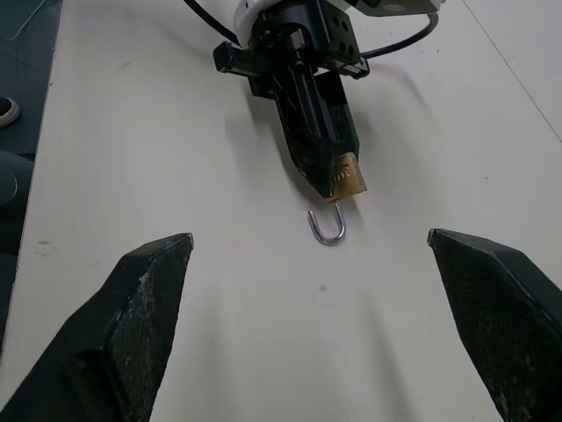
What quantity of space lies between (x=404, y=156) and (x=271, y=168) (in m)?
0.097

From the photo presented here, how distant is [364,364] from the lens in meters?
0.173

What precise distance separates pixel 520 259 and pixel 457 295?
0.021m

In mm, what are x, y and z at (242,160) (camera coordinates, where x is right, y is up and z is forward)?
(-21, 31, 217)

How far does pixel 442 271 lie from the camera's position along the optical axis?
97 millimetres

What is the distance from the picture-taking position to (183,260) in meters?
0.097

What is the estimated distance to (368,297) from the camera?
189 millimetres

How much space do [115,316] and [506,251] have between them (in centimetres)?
7.9

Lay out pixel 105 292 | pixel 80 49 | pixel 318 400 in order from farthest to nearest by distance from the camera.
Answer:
pixel 80 49, pixel 318 400, pixel 105 292

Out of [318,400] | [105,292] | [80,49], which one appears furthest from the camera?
[80,49]

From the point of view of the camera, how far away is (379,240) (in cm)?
20.7

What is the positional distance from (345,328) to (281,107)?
0.125 m

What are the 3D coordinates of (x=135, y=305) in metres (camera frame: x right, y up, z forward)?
(-0.027, -0.018, 0.065)

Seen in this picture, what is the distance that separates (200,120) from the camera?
226 mm

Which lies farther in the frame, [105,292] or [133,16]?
[133,16]

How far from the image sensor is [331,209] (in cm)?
21.2

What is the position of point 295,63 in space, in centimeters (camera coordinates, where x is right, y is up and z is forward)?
(1.0, 7.7, 18.0)

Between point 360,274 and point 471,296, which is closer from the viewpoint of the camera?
point 471,296

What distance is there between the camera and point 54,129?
0.205 meters

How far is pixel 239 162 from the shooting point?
216 millimetres

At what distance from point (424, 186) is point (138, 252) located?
205 millimetres

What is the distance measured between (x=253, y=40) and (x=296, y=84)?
0.120 ft
